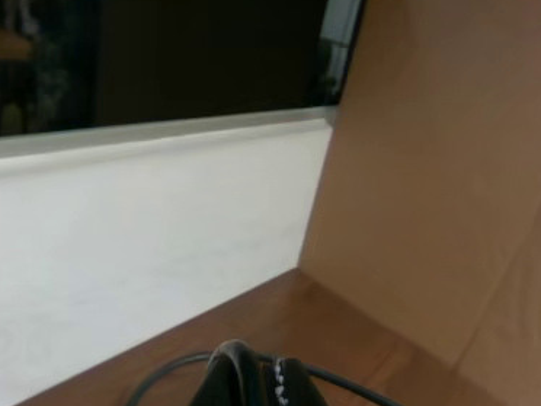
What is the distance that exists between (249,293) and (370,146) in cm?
39.7

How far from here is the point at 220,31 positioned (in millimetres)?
774

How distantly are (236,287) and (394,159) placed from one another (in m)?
0.408

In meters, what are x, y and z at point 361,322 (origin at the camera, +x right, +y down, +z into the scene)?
(0.194, 0.256, 1.010)

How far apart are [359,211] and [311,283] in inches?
8.65

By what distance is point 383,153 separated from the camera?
0.939 m

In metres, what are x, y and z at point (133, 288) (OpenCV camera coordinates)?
(-0.217, 0.135, 0.735)

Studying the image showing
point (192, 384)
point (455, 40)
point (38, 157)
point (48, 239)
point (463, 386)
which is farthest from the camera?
point (463, 386)

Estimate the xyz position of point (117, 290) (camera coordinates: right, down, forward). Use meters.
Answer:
(-0.233, 0.133, 0.707)

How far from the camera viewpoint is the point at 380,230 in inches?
38.51

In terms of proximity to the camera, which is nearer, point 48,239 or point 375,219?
point 48,239

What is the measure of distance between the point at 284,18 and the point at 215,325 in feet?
1.931

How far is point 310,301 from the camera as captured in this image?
3.393 ft

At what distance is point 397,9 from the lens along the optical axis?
863 millimetres

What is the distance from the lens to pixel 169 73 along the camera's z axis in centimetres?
72.8

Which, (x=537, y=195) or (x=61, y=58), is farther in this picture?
(x=537, y=195)

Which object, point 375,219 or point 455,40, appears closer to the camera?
point 455,40

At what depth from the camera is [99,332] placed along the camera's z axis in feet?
2.345

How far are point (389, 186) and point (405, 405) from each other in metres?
0.406

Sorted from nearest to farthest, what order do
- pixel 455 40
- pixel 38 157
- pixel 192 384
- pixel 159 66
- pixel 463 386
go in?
pixel 38 157 < pixel 159 66 < pixel 192 384 < pixel 455 40 < pixel 463 386

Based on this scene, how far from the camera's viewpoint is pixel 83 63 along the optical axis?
613 millimetres

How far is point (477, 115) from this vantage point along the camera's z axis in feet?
2.680

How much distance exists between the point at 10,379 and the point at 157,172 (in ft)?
1.130
